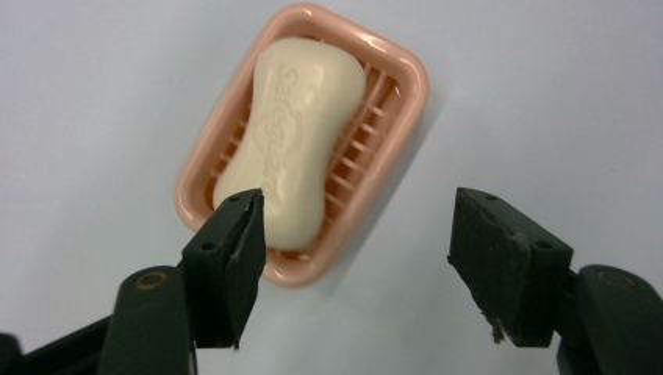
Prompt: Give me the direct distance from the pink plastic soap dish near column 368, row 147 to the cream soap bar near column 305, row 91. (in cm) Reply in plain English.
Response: Estimated: 4.3 centimetres.

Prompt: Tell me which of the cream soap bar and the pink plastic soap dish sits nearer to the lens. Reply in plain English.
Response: That would be the cream soap bar.

